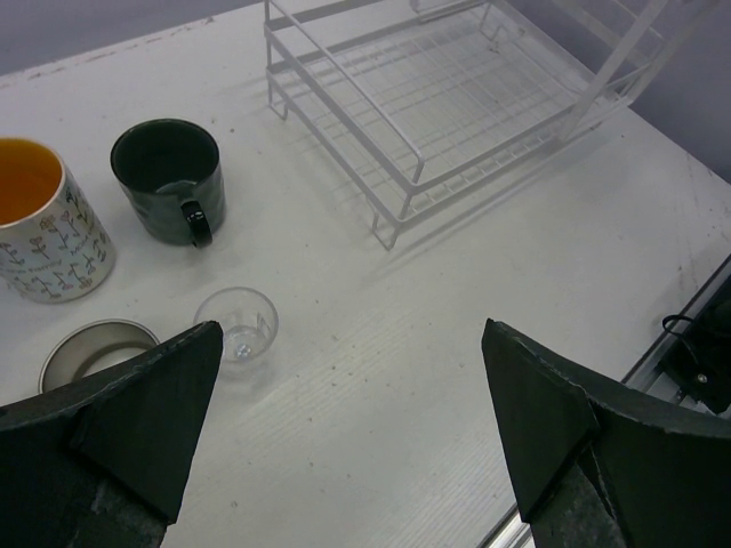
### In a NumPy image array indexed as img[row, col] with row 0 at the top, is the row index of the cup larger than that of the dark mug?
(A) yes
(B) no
(A)

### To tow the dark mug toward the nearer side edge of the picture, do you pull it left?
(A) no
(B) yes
(B)

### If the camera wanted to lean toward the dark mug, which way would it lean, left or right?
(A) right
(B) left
(B)

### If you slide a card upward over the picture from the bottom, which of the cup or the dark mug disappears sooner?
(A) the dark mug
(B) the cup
(B)

